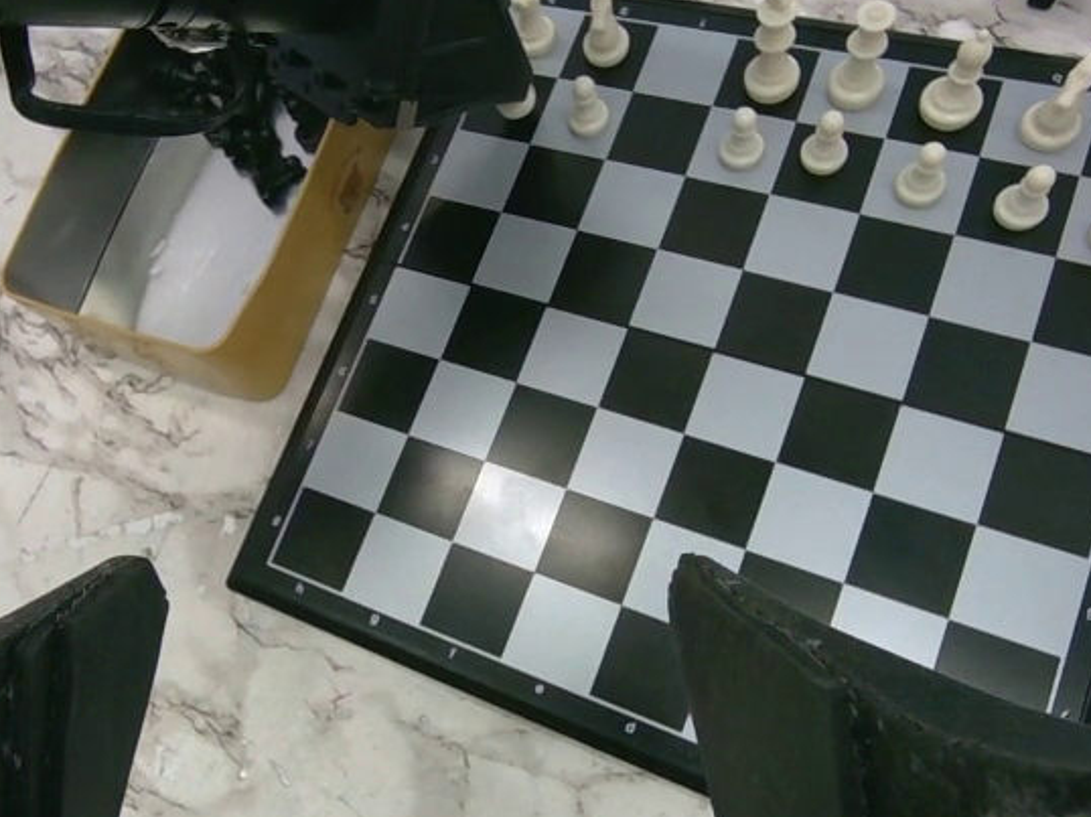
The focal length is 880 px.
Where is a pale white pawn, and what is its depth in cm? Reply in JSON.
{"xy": [1021, 205], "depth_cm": 29.2}
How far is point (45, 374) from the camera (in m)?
0.403
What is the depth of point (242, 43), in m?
0.401
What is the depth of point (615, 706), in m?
0.288
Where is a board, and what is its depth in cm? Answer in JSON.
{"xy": [781, 376], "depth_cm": 30.3}
